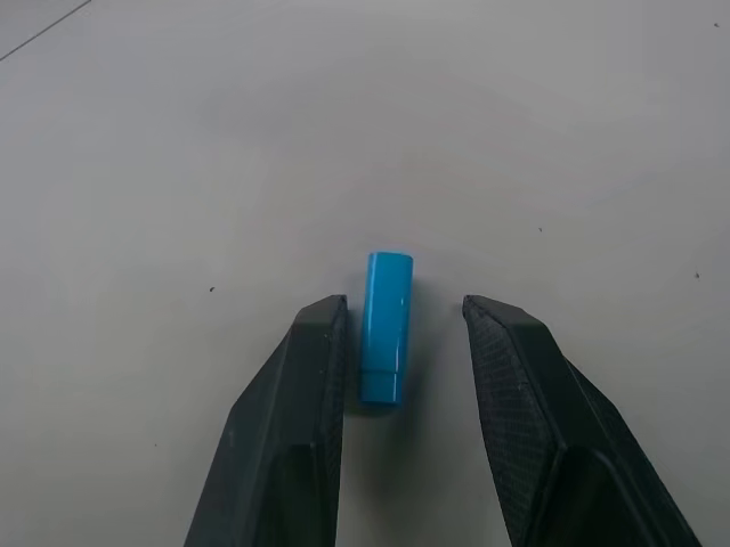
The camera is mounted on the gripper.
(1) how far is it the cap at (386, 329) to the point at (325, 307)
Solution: 1.4 cm
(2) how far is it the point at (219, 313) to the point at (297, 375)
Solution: 4.0 cm
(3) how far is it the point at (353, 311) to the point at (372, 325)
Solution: 1.1 cm
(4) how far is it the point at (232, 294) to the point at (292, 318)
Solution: 1.5 cm
